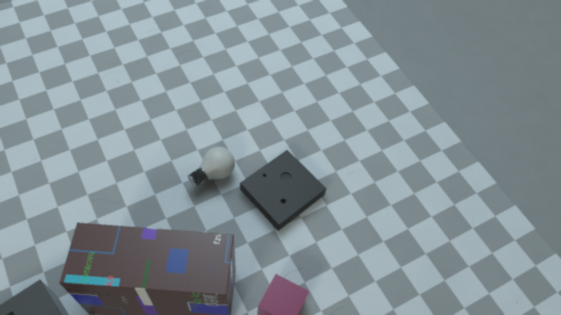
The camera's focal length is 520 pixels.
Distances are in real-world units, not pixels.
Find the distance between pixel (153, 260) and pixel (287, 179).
0.198 m

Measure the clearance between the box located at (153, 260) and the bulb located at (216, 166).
0.088 m

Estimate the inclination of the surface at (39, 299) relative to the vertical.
90°

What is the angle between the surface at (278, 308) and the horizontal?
0°

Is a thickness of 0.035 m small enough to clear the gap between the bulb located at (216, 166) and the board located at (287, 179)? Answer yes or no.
no

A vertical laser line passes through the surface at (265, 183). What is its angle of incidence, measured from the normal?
0°

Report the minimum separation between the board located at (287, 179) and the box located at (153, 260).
0.065 m

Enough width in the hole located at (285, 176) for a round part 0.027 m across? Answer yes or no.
no

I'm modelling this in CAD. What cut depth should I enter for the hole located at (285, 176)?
0.003 m

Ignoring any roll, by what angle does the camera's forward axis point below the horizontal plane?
58°

